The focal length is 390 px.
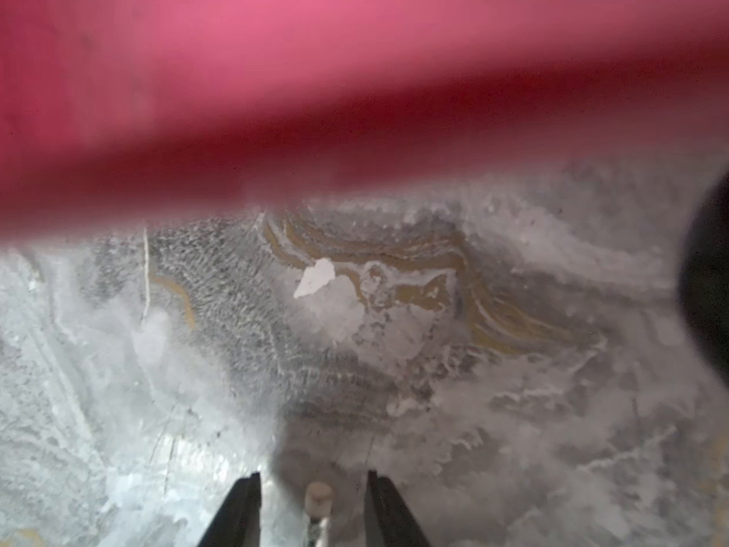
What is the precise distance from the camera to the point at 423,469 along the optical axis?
0.343 ft

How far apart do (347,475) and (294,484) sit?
0.015 meters

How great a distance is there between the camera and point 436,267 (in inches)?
4.08

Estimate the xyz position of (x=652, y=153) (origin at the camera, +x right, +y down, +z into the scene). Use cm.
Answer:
(6.7, -2.6, 10.1)

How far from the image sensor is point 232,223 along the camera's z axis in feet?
0.349

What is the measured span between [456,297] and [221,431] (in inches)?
2.90

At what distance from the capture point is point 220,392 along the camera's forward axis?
10.7 cm

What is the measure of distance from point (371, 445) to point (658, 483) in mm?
68

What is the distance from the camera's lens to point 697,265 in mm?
101

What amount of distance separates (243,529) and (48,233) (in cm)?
10.3

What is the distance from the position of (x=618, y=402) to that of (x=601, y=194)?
0.047 metres

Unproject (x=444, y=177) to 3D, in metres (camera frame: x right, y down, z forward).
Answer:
(0.020, -0.023, 0.104)

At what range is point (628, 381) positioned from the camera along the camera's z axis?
0.102m

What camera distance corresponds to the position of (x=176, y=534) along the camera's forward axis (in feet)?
0.355

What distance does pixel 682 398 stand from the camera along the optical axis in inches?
3.99

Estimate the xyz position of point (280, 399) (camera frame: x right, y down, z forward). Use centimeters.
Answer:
(-2.4, 3.3, 10.6)

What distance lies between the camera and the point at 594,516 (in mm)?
103
